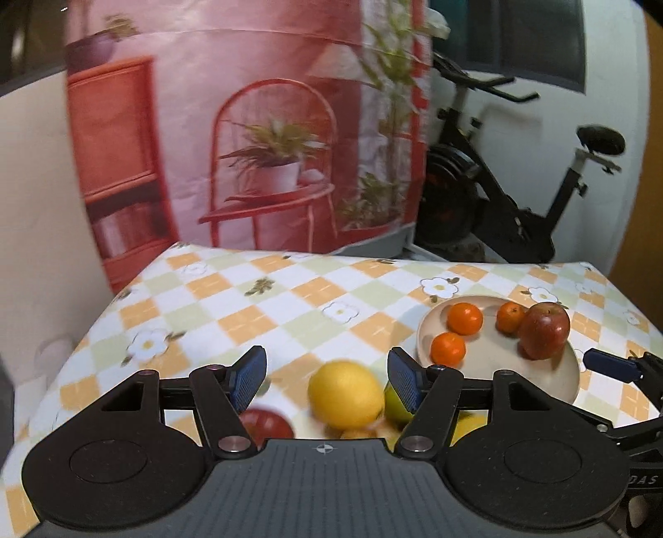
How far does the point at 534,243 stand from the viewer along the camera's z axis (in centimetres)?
105.4

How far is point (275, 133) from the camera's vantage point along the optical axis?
0.78 meters

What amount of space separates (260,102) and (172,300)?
58.3cm

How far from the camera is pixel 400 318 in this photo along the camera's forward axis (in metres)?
0.37

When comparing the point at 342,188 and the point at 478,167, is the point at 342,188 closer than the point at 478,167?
Yes

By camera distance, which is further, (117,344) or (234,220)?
(234,220)

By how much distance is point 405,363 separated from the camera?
0.407ft

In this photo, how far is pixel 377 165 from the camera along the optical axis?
108.3 cm

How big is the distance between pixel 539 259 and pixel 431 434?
133.0cm

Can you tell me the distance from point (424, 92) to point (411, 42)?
8.97 inches

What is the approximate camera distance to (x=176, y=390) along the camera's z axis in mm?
91

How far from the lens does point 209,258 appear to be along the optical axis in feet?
1.66

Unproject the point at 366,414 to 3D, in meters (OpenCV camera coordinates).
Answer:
(0.031, 0.103, 0.220)

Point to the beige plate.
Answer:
[493,364]

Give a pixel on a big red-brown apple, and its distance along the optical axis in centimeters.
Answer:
(544, 330), 26.7 centimeters

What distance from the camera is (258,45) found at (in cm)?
61.6

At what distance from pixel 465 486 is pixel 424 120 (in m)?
1.35

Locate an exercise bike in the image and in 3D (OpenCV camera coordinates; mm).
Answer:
(506, 207), at (641, -256, 951)

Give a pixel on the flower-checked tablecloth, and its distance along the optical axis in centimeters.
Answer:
(315, 290), 42.3 centimeters

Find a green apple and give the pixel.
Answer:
(394, 404)

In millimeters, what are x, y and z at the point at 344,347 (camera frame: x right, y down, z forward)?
(20, 74, 330)

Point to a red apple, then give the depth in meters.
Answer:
(265,426), 0.189 meters

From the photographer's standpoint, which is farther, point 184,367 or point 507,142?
point 507,142
